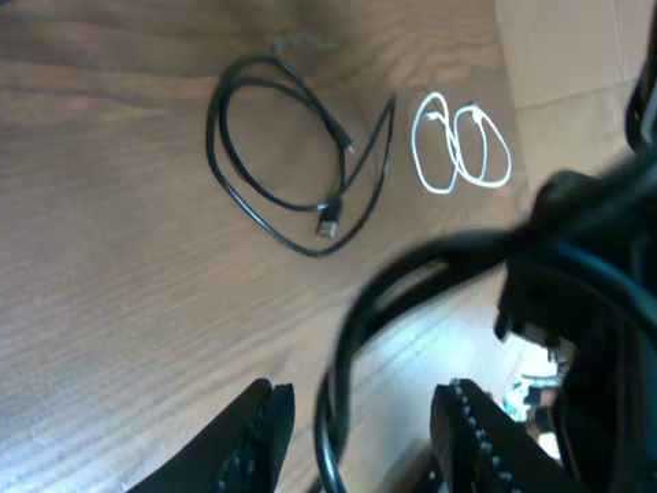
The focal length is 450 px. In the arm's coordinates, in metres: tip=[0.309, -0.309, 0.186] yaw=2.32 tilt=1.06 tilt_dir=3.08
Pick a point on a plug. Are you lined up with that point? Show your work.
Plug: pixel (329, 218)
Where the gripper would land, going straight down: (41, 361)
Gap right in the picture ≈ 0.189 m
Gap up in the picture ≈ 0.108 m
Picture right, in the arm's axes = (cos(yaw), sin(yaw)) = (cos(2.32), sin(2.32)) = (-0.681, 0.732)
Picture up, in the arm's axes = (-sin(yaw), cos(yaw)) = (-0.732, -0.681)
Move = gap right × picture right + gap up × picture up = 0.189 × (-0.681, 0.732) + 0.108 × (-0.732, -0.681) = (-0.208, 0.065) m
New position = tip + move = (0.309, -0.309) + (-0.208, 0.065) = (0.101, -0.244) m
Distance to move = √((-0.208)² + 0.065²) = 0.218 m
Lined up (within 0.02 m)? 0.218 ≥ 0.02, so no
